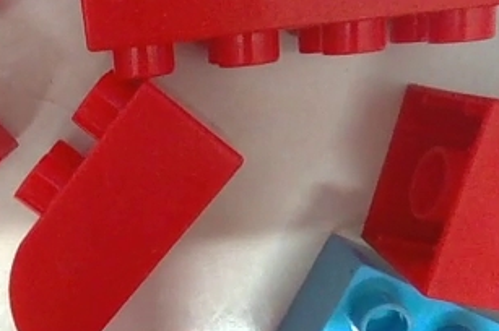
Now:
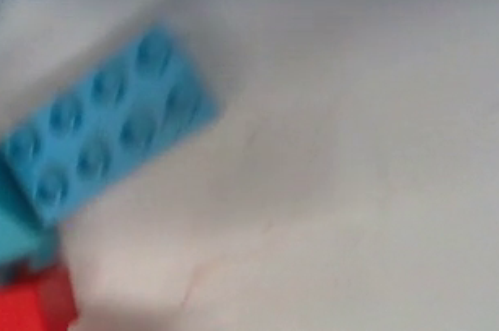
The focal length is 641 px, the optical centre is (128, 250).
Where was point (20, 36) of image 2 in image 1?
out of view
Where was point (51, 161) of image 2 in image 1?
out of view
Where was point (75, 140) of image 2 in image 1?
out of view
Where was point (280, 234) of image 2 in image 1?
out of view
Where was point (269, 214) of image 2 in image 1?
out of view
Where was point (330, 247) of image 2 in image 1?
out of view
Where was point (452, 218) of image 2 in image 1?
out of view
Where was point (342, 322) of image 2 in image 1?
out of view
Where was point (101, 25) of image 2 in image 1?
out of view
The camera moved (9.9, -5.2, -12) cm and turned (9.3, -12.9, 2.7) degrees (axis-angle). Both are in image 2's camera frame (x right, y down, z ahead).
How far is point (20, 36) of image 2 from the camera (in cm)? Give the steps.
Same point in image 1: out of view, so can't triangulate
Estimated depth ≈ 21.5 cm
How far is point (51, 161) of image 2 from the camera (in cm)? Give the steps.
Same point in image 1: out of view, so can't triangulate
Estimated depth ≈ 20.0 cm
